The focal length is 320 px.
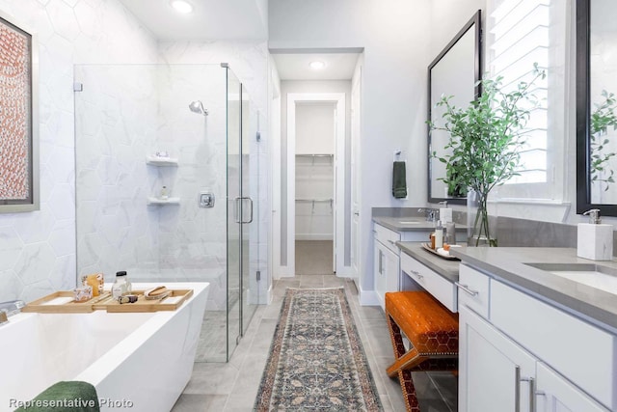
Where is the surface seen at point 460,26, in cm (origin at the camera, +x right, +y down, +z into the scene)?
(120, -142, 256)

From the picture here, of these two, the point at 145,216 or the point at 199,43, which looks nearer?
the point at 145,216

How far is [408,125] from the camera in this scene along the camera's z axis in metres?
3.24

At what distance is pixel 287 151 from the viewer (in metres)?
4.30

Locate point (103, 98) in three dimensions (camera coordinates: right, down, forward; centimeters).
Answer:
(-142, -74, 223)

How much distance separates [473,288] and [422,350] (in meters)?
0.42

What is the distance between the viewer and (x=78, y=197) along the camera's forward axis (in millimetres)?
2043

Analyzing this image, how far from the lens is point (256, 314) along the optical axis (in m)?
3.02

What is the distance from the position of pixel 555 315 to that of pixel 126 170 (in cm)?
260

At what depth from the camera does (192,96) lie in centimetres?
255

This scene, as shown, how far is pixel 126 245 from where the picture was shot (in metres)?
2.44

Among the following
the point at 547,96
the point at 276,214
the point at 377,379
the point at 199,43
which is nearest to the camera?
the point at 547,96

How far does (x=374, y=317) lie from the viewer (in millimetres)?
2920

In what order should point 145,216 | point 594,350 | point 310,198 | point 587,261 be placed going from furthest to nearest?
1. point 310,198
2. point 145,216
3. point 587,261
4. point 594,350

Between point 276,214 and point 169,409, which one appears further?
point 276,214

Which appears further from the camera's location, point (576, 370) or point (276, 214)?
point (276, 214)

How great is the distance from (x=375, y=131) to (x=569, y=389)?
2757 millimetres

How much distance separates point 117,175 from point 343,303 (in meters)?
2.32

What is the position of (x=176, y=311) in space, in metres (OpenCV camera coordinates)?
(-0.64, 0.51, 1.57)

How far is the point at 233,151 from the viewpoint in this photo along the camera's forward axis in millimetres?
2443

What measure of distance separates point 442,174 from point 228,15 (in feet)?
7.39

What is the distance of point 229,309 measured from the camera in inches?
91.5

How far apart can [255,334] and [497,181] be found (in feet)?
6.65
